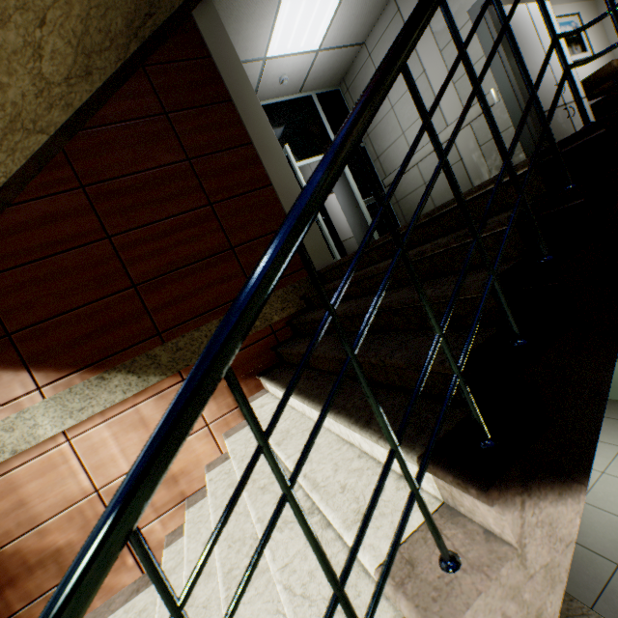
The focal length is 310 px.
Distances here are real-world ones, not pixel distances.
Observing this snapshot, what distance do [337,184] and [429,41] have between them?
128 inches

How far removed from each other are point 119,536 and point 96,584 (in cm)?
8

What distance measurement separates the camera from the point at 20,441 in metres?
2.48

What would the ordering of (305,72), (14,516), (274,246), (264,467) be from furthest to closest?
(305,72) → (14,516) → (264,467) → (274,246)

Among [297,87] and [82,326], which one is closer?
[82,326]

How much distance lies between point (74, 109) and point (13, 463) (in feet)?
9.75

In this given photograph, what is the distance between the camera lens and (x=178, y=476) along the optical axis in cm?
289

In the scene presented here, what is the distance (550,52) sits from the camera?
3.81 ft

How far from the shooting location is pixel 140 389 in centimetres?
282

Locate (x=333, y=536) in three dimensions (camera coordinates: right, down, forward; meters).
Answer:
(0.10, 0.93, 1.26)

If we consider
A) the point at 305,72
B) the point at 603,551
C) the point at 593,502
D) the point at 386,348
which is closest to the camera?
the point at 386,348

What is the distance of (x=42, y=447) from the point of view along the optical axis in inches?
101

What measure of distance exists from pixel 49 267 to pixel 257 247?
6.07 feet

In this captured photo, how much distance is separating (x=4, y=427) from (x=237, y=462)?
1.90 meters

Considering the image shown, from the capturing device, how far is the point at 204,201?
10.5 ft

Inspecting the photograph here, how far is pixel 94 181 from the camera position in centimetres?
287

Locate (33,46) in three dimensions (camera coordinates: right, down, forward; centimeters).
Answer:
(-180, -171, 202)

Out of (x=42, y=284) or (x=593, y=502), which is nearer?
(x=42, y=284)

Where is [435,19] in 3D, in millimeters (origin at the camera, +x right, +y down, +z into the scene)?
(1779, -4084, 4363)

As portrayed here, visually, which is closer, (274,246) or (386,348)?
(274,246)

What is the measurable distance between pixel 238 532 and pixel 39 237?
2864 mm

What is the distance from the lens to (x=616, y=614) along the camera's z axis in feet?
8.07

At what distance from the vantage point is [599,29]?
20.6 ft
